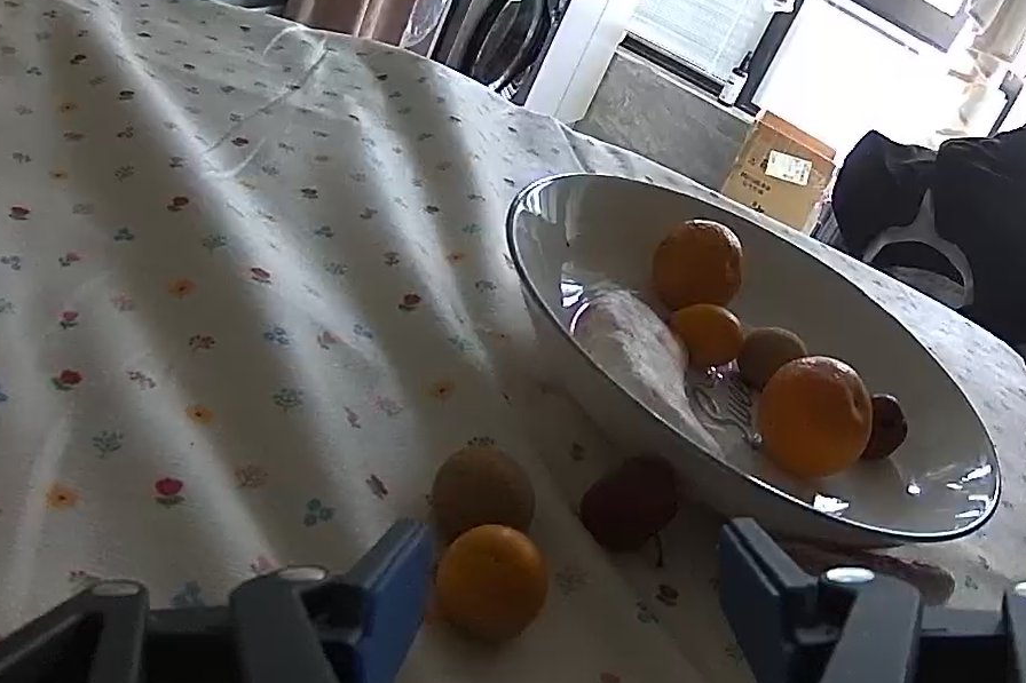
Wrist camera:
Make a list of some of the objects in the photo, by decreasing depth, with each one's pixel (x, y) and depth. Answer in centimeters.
1. cardboard box: [782, 172], 242.9 cm
2. small orange fruit: [696, 262], 33.7 cm
3. white bowl: [570, 237], 32.7 cm
4. brown round fruit: [764, 351], 31.9 cm
5. small orange fruit: [712, 336], 31.2 cm
6. brown round fruit: [889, 423], 31.0 cm
7. small orange fruit: [813, 414], 27.6 cm
8. brown round fruit: [636, 501], 22.1 cm
9. brown round fruit: [476, 485], 19.9 cm
10. small orange fruit: [491, 580], 17.7 cm

